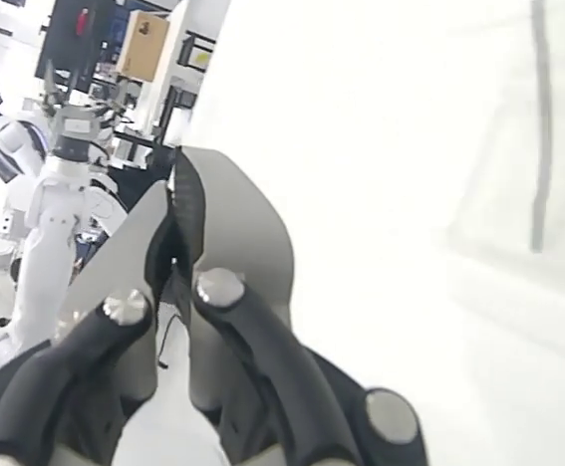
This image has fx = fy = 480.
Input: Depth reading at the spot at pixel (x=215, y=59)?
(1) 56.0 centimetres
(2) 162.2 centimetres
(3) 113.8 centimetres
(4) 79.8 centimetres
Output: 4
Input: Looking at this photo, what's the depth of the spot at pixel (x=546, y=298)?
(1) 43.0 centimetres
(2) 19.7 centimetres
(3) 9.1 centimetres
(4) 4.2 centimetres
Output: 2
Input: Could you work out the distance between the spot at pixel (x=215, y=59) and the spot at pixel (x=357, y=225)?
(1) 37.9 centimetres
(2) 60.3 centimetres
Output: 2
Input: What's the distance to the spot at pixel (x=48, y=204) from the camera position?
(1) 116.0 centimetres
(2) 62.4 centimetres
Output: 2
